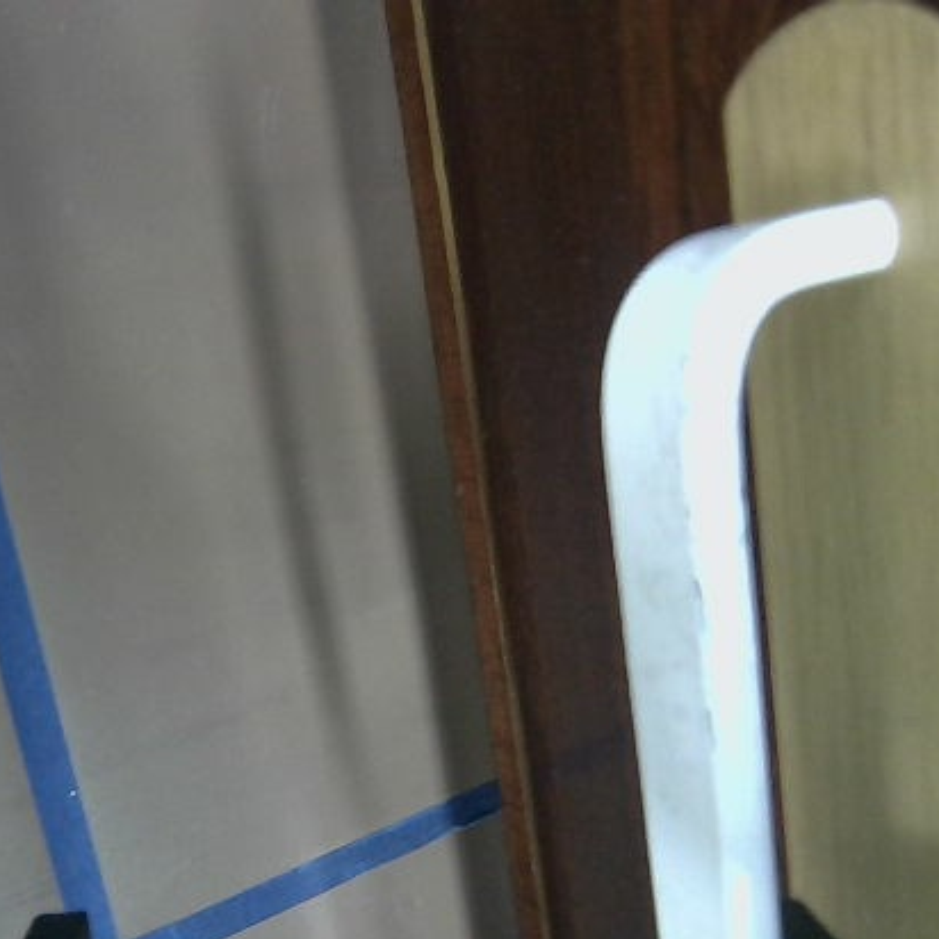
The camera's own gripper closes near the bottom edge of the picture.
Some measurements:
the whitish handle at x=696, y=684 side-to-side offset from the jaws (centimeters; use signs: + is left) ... -3.3
